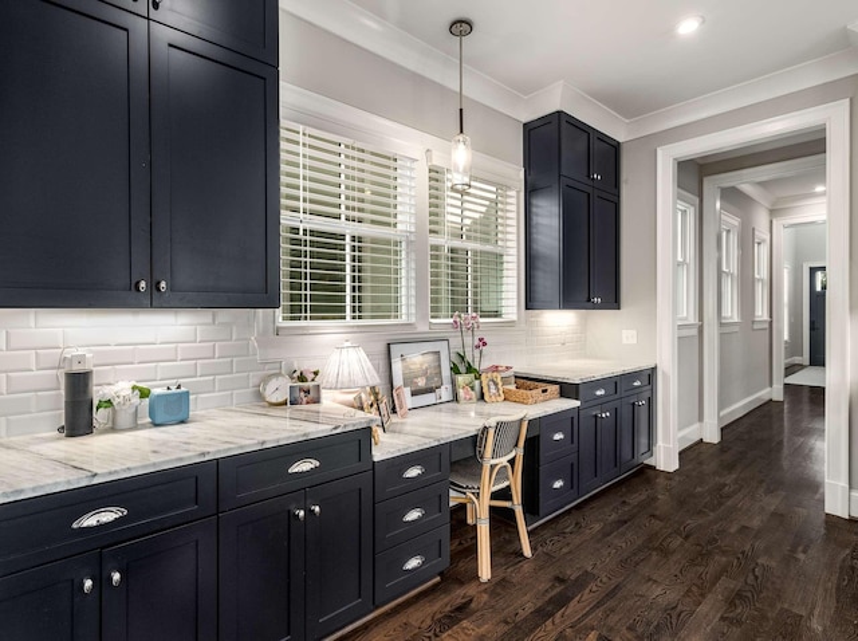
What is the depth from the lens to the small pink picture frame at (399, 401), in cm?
277.3
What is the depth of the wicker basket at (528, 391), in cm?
329.9
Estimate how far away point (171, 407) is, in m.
1.98
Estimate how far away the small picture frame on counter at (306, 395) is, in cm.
238.3
